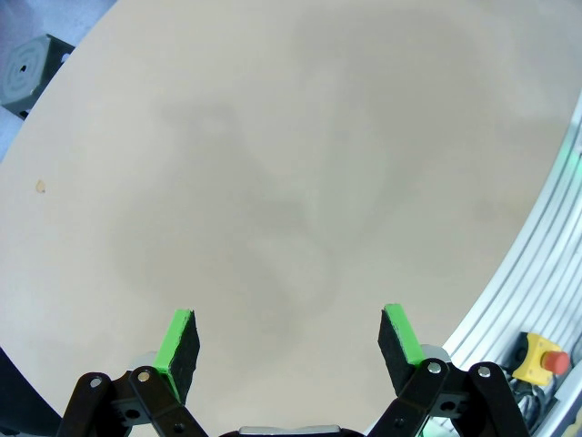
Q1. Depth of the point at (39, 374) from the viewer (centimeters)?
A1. approx. 32.9 centimeters

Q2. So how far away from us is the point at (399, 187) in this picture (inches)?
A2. approx. 12.9 inches

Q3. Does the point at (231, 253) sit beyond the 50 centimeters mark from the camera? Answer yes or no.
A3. no

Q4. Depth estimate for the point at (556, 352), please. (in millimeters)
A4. approx. 372 millimeters

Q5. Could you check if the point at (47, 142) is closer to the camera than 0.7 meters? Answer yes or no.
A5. yes

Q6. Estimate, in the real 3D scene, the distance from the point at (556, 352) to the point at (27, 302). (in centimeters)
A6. approx. 78.1 centimeters

